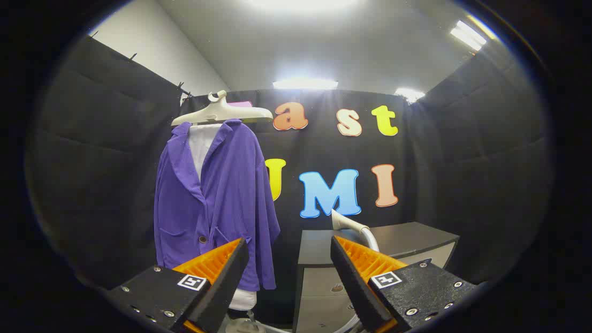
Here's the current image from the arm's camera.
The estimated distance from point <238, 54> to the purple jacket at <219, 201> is 277.8 cm.
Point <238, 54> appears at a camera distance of 209.0 cm.
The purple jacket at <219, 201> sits 41.0 cm from the camera.
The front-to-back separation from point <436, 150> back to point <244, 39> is 92.0 cm.
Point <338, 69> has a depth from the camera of 248.1 cm.
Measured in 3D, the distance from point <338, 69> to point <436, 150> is 242.5 cm.
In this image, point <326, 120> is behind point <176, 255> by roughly 75.0 cm.
